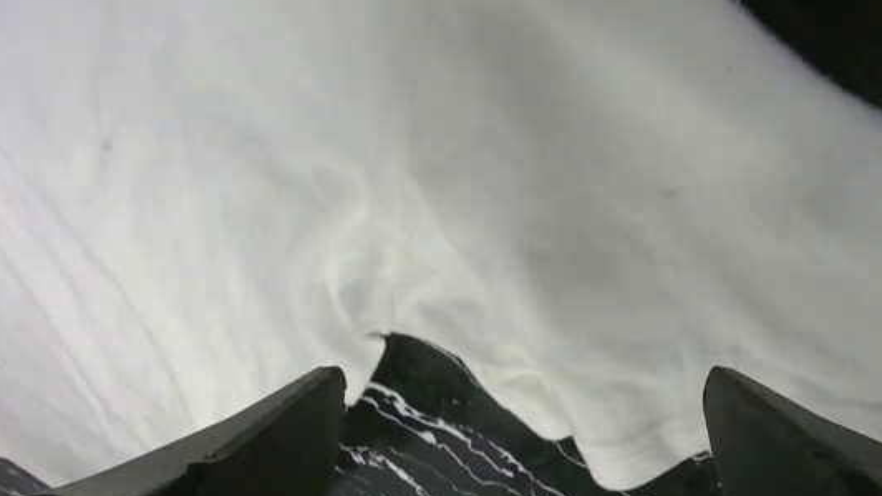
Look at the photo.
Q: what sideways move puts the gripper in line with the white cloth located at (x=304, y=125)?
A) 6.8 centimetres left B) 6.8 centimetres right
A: A
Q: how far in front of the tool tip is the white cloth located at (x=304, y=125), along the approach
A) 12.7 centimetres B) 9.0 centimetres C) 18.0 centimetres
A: B
